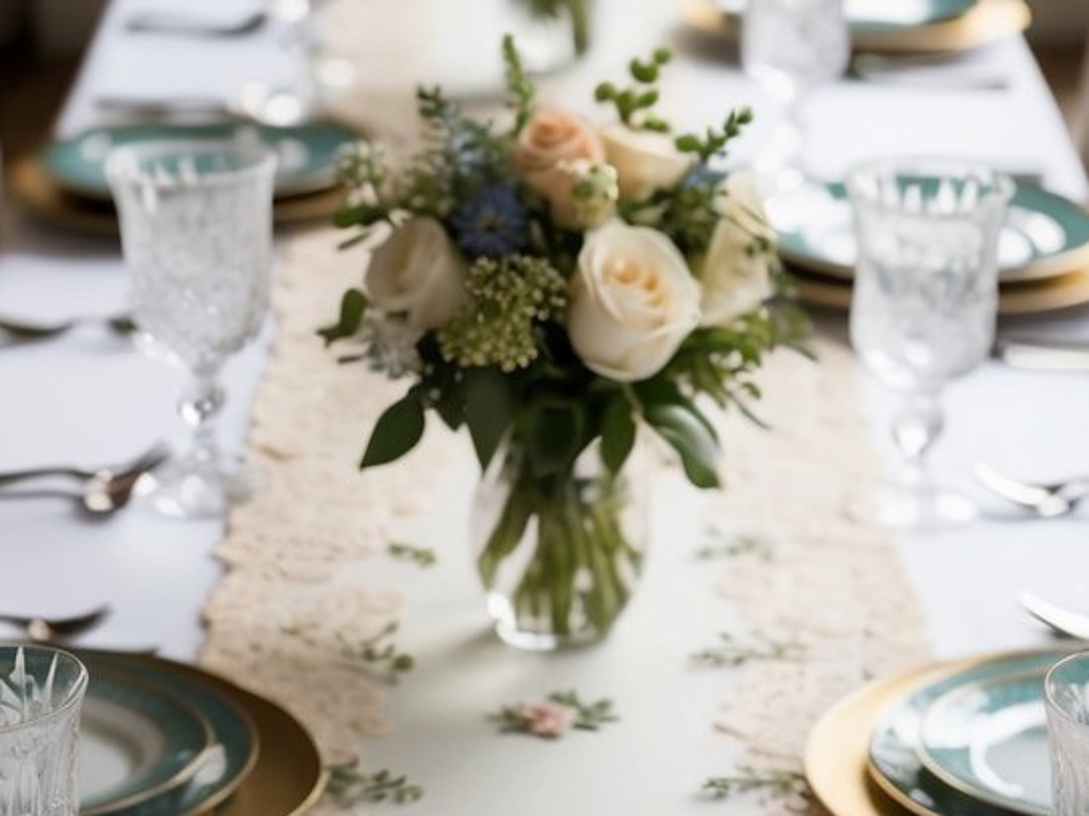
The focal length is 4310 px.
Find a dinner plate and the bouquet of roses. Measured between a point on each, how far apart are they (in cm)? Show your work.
Dinner plate: pixel (1017, 744), depth ≈ 199.0 cm
Bouquet of roses: pixel (562, 313), depth ≈ 201.2 cm
Offset in the image plane ≈ 29.2 cm
Depth offset = 201.2 − 199.0 = 2.2 cm
Straight-line distance = √(offset in the image plane² + depth offset²) = √(29.2² + 2.2²) = 29.3 cm
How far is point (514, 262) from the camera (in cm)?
200.3
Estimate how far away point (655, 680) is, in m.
2.131
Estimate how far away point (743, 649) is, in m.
2.160
